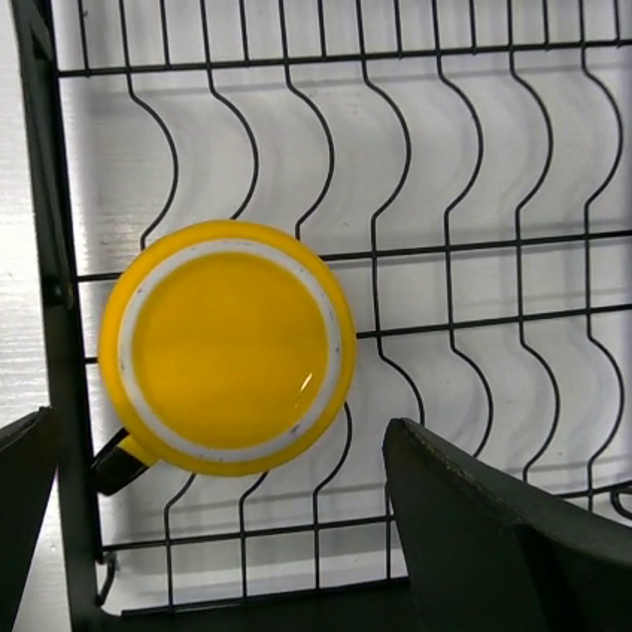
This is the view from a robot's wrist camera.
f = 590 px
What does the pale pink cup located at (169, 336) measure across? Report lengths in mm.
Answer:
Not visible
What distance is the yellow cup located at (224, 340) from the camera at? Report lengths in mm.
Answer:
185 millimeters
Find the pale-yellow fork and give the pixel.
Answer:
Pale-yellow fork not visible
